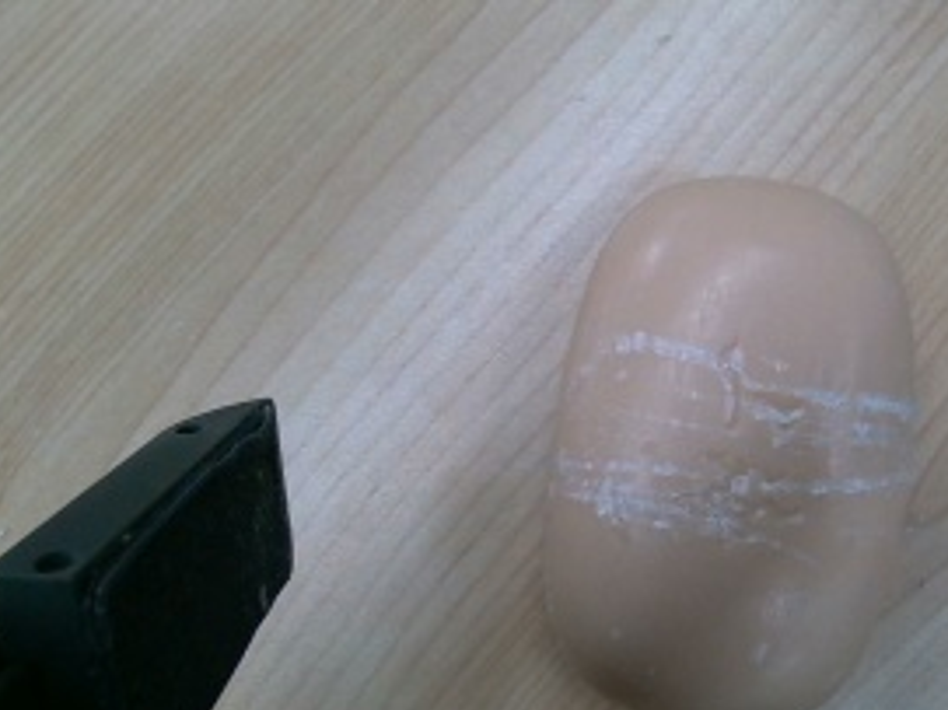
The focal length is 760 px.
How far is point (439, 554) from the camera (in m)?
0.144
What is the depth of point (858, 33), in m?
0.145
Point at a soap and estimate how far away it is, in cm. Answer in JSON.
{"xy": [732, 463], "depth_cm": 11.5}
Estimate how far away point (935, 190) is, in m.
0.142
